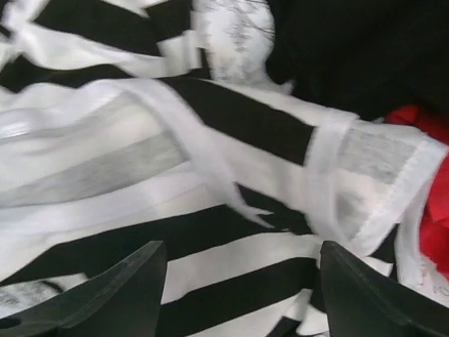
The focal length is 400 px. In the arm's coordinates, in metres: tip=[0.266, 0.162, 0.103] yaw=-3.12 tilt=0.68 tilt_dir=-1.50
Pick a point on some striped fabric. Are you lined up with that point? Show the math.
Striped fabric: pixel (62, 158)
Spot straight below the gripper: (247, 221)
Error right in the image ≈ -0.078 m
Error up in the image ≈ 0.032 m
Image right, in the arm's axes = (cos(yaw), sin(yaw)) = (cos(-3.12), sin(-3.12)) = (-1.000, -0.022)
Image up, in the arm's axes = (-sin(yaw), cos(yaw)) = (0.022, -1.000)
Move = error right · image right + error up · image up = -0.078 · (-1.000, -0.022) + 0.032 · (0.022, -1.000) = (0.079, -0.030) m
Goal = tip + move = (0.266, 0.162) + (0.079, -0.030) = (0.345, 0.132) m
Length of the move = √(0.079² + (-0.030)²) = 0.085 m
Lined up (within 0.02 m)? 0.085 ≥ 0.02, so no
